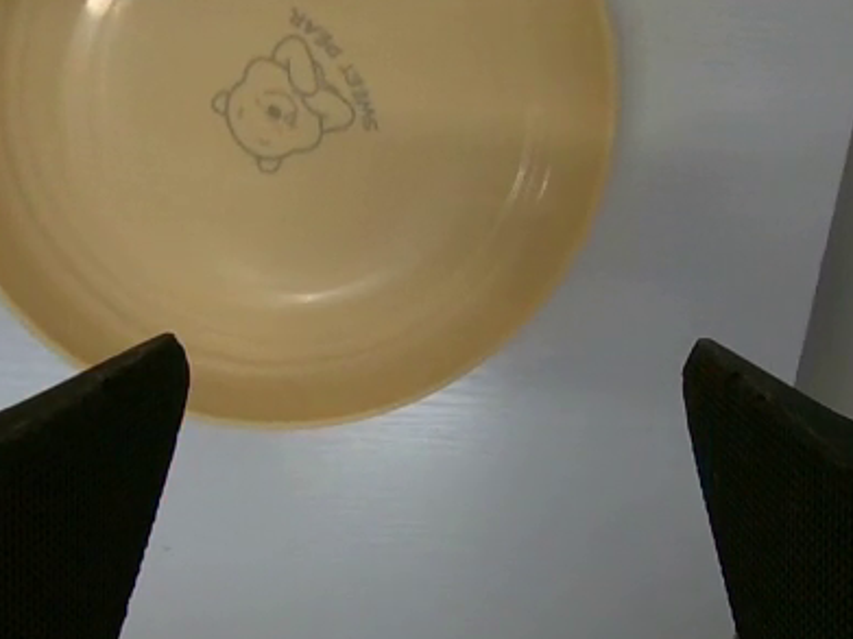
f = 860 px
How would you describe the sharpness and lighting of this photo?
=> The photo is a little soft and dimly lit, with some bright glare on shiny areas.
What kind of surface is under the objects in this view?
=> A smooth, pale whitish-grey surface
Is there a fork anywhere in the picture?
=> No, there is no fork in the picture.
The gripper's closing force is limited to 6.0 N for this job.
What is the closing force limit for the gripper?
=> The closing force limit is 6.0 N.
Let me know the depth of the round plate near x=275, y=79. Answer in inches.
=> 10.6 inches
